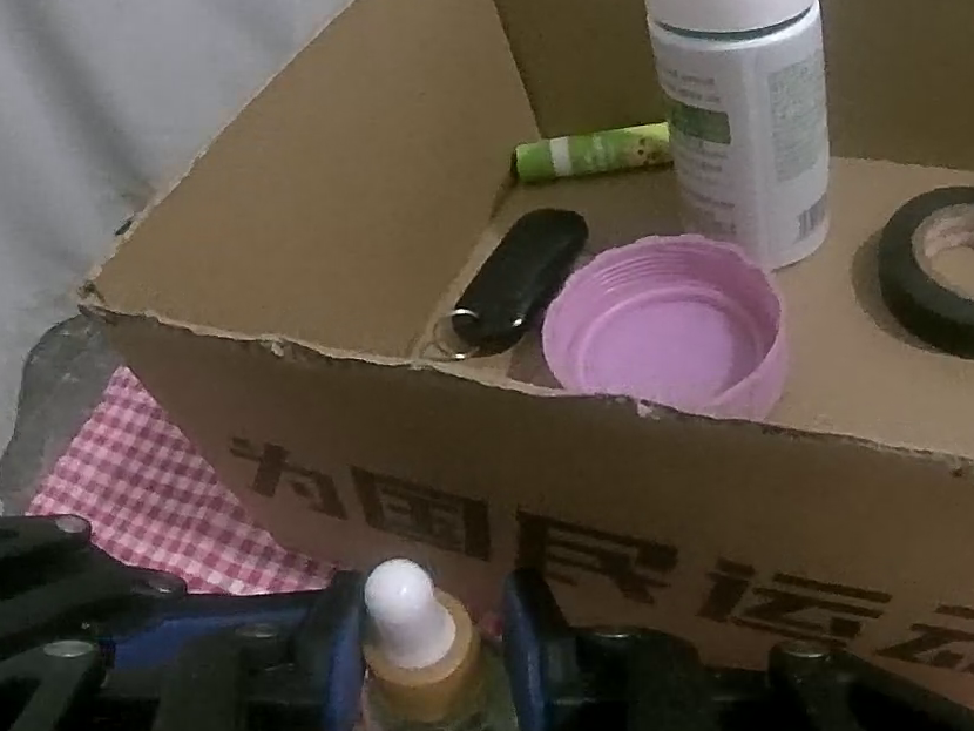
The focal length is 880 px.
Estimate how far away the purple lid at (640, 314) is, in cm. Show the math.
True size ≈ 7.0 cm
Opposite edges: (555, 300), (786, 339)
Apparent size = √((786 − 555)² + (339 − 300)²) = 234 px
Depth = focal length × true size / apparent size = 880 × 7.0 / 234 = 26.3 cm
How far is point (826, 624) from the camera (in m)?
0.147
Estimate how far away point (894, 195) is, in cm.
27.5
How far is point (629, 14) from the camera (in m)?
0.291
